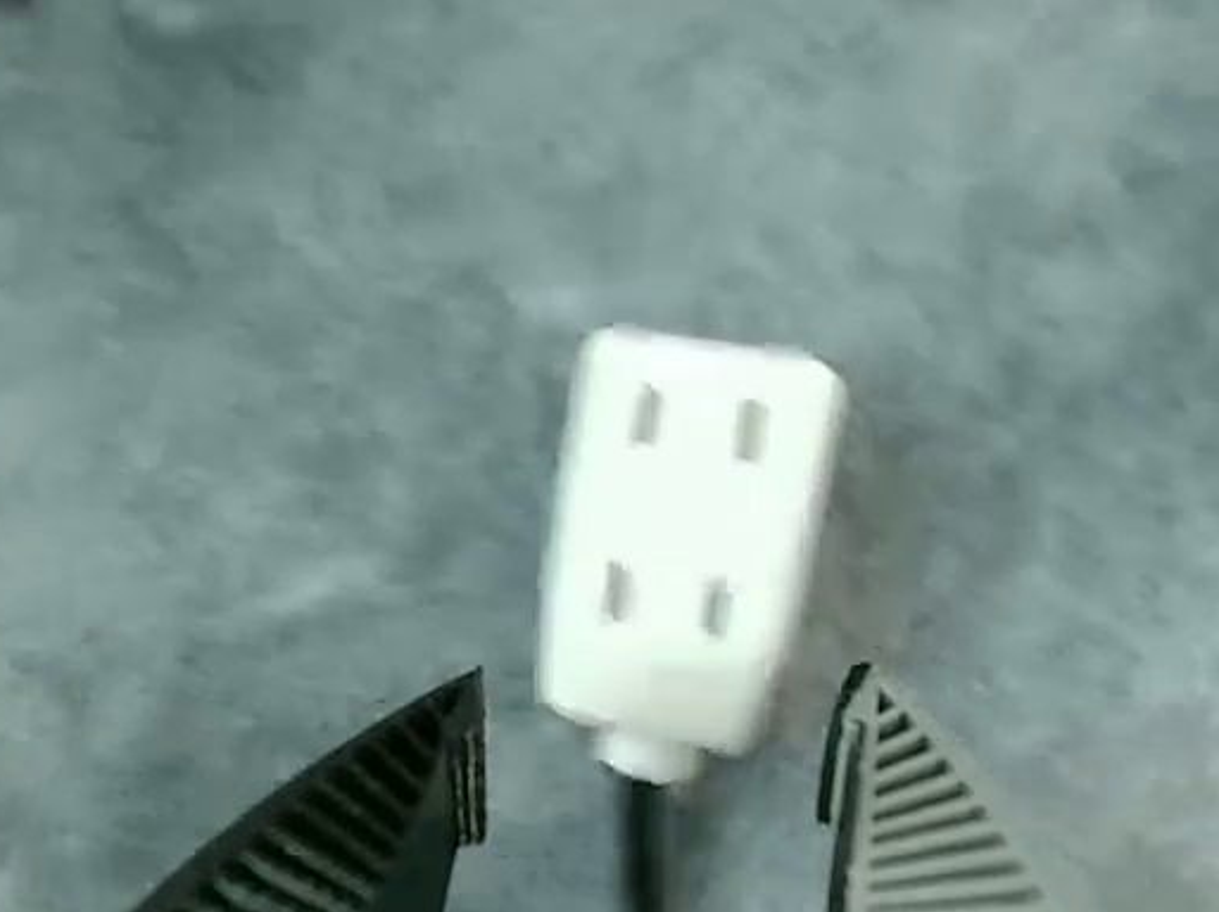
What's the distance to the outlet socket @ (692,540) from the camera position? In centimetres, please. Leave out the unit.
12.5

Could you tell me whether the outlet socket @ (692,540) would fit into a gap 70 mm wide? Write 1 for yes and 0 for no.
1

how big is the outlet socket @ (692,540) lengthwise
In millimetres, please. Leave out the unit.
48

